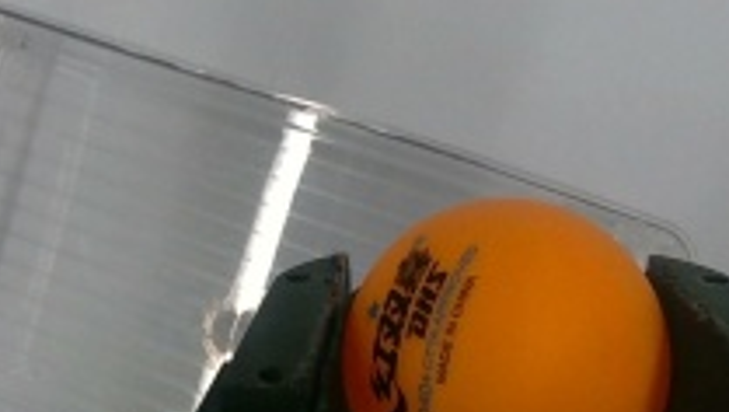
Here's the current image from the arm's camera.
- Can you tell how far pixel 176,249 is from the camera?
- 0.287 meters
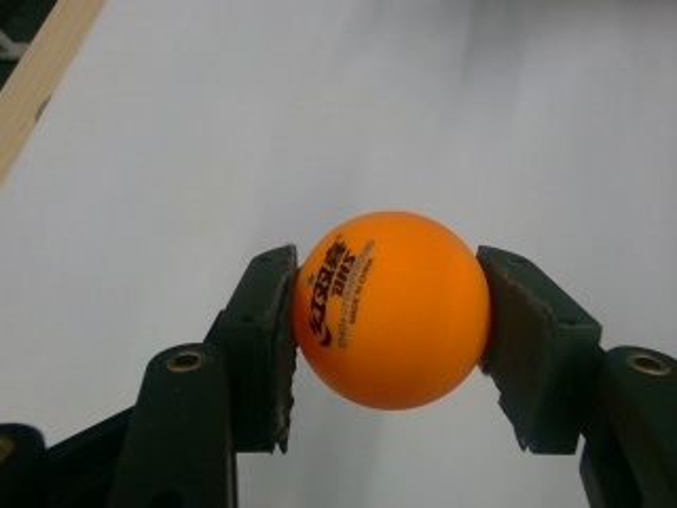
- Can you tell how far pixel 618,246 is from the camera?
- 0.262 meters
